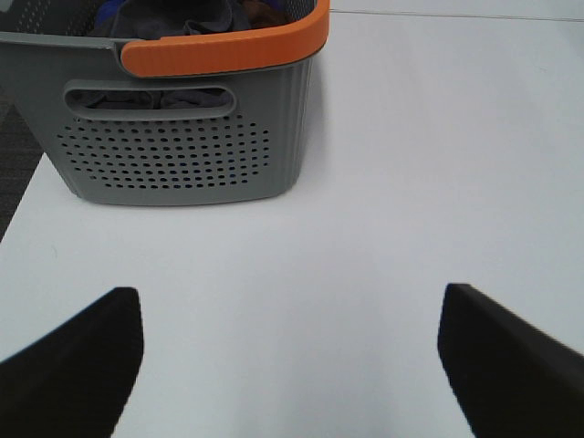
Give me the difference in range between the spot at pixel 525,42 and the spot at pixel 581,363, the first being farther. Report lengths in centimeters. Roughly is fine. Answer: 56
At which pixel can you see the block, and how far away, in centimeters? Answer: not in this picture
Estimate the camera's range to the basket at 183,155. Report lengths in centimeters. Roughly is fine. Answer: 38
